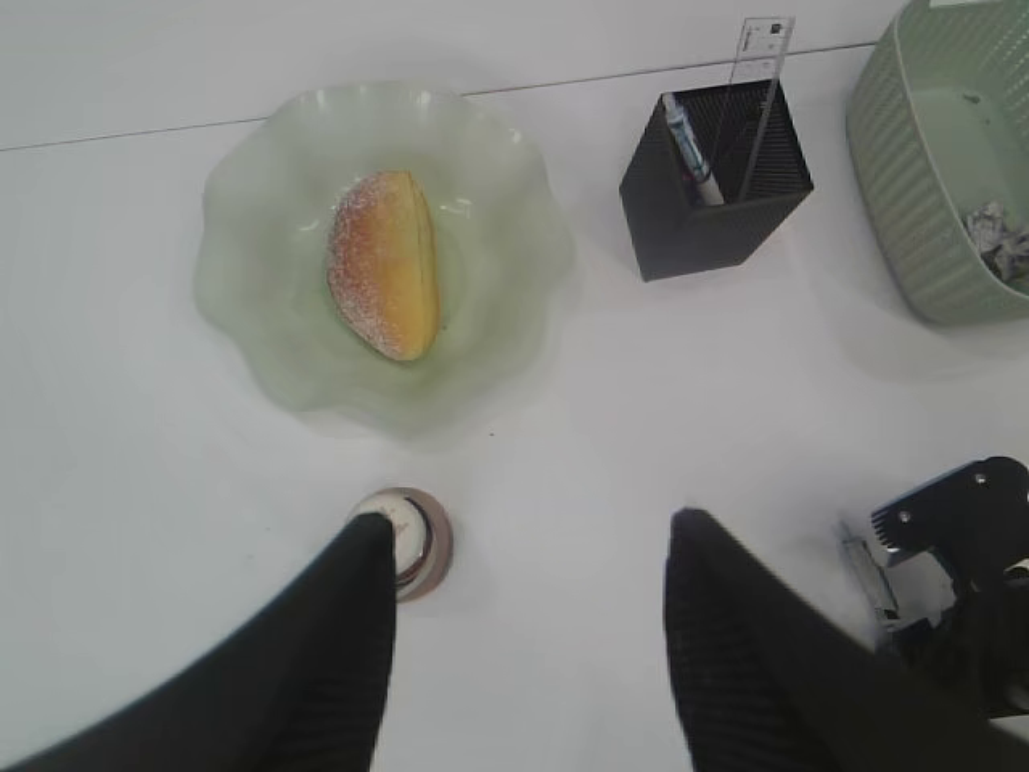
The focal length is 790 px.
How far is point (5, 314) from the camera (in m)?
0.492
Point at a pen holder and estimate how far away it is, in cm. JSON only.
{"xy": [680, 234], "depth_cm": 45.5}
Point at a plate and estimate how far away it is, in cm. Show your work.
Pixel: (274, 193)
Opposite edges: (204, 218), (553, 287)
Size in the image = √((553 − 204)² + (287 − 218)²) = 356 px
Real size ≈ 20.7 cm
Distance = focal length × real size ÷ size in the image = 790 × 20.7 ÷ 356 = 45.9 cm
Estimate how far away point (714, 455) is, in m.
0.500
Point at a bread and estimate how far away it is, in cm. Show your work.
Pixel: (380, 272)
Opposite edges: (373, 173), (388, 356)
Size in the image = √((388 − 373)² + (356 − 173)²) = 184 px
Real size ≈ 11.0 cm
Distance = focal length × real size ÷ size in the image = 790 × 11.0 ÷ 184 = 47.2 cm
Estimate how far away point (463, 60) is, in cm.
56.7
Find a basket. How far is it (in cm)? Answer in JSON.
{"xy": [938, 113], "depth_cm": 58.2}
